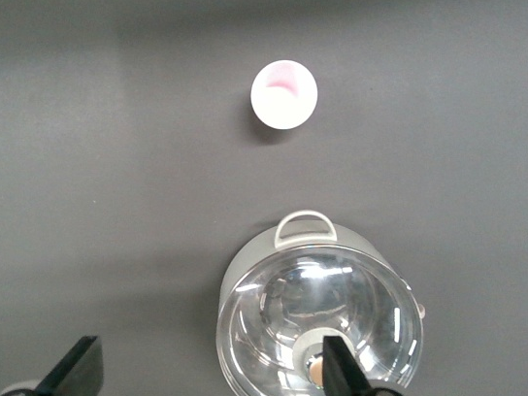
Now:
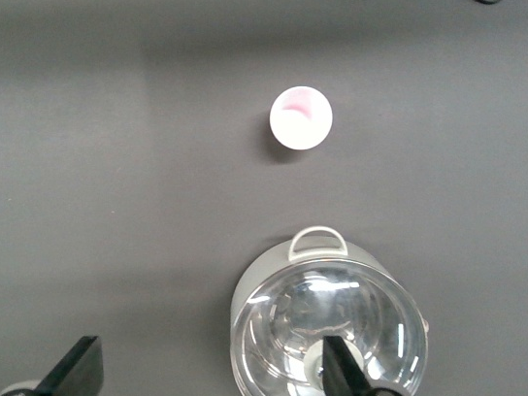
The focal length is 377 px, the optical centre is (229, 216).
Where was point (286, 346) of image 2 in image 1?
[279, 333]
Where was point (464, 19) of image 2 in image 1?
out of view
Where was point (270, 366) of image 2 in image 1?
[261, 355]
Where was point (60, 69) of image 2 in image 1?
[30, 52]
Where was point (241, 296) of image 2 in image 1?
[228, 284]
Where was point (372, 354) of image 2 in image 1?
[366, 343]
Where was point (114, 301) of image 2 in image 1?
[100, 292]
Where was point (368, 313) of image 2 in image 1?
[362, 299]
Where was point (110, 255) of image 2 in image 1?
[94, 246]
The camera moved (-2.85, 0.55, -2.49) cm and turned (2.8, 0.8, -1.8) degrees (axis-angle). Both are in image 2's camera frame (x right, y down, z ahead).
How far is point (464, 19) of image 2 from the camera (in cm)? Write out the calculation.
Match in image 1: out of view, so can't triangulate
Depth ≈ 52.1 cm
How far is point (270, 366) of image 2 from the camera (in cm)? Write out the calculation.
Match in image 1: (261, 355)
Lens distortion: small
With the camera's turn undone = (261, 355) rotated by (-2.8, -0.8, 1.8) degrees = (252, 377)
Shift in x = 252 - 270 = -18 px
Pixels from centre = 252 - 229 = 23 px
Depth = (focal length · move right - pixels from centre · move ahead) / shift = (377 · (-2.85) - 23 · (-2.49)) / (-18) = (-1074.45 - (-57.27)) / (-18) = -1017.18 / (-18) = 56.5 cm
